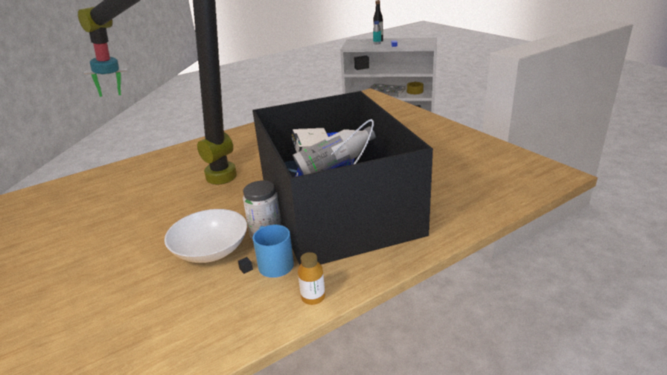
More than 44 cm between the camera and the jar at (260, 205)? Yes or no?

yes

Which is further off, the bottle at (311, 280) or the bowl at (206, 235)?

the bowl

Identify whichever of the mug at (275, 255) and the point at (373, 108) lies farther from the camera.

The point at (373, 108), it's more distant.

In terms of depth, which comes first from the camera: the point at (81, 230) or the point at (426, 204)?

It's the point at (426, 204).

Is it more than 300 cm from the camera to the point at (328, 120)? Yes or no?

no

I want to know how far the point at (409, 222) is from the camera. (Unit: cm)

Roughly 104.7 cm from the viewpoint.

